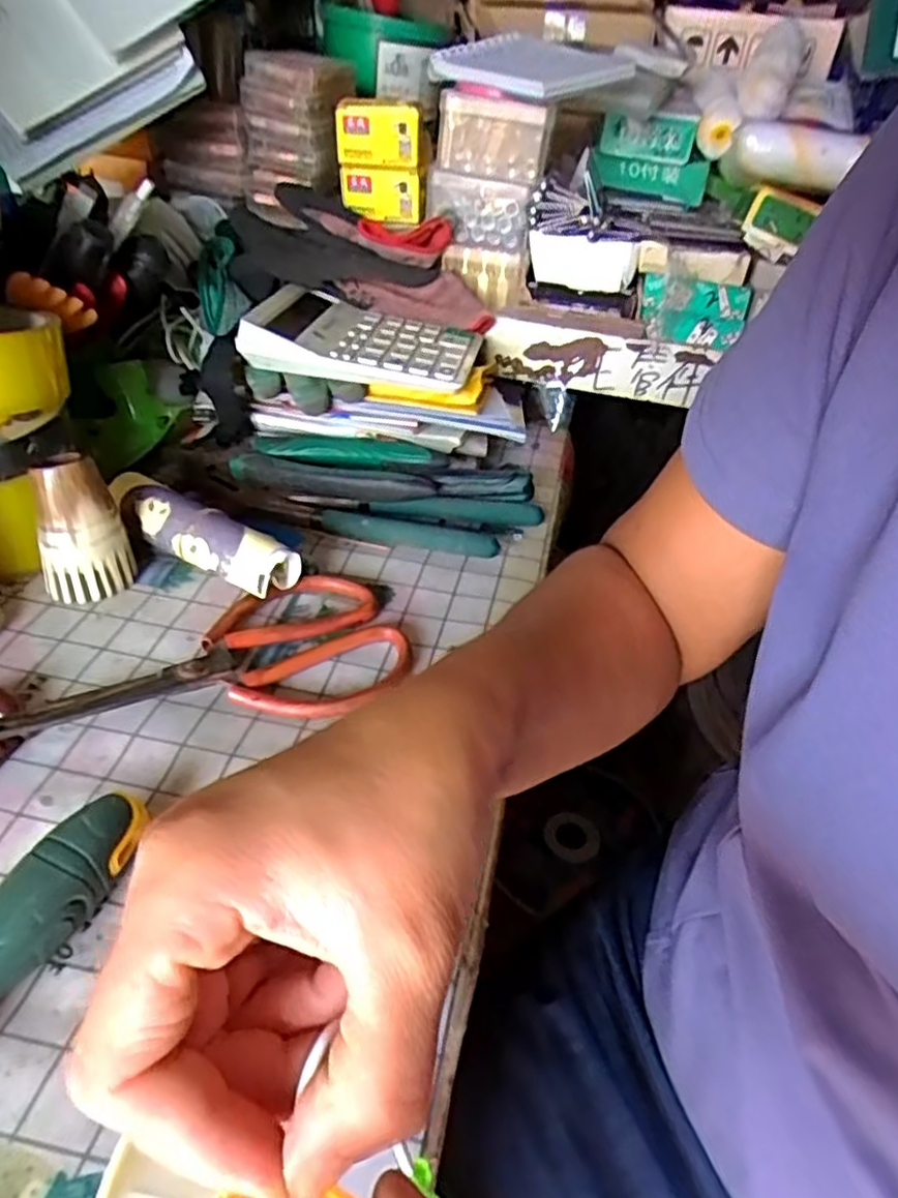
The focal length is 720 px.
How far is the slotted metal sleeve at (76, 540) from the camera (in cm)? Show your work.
Edges: (58, 463), (99, 602)
Real size ≈ 8.1 cm
Apparent size = √((99 − 58)² + (602 − 463)²) = 145 px
Depth = focal length × real size ÷ apparent size = 720 × 8.1 ÷ 145 = 40.2 cm
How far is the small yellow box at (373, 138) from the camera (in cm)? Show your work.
Edges: (335, 133), (422, 133)
Real size ≈ 6.5 cm
Apparent size = 422 − 335 = 87 px
Depth = focal length × real size ÷ apparent size = 720 × 6.5 ÷ 87 = 53.8 cm
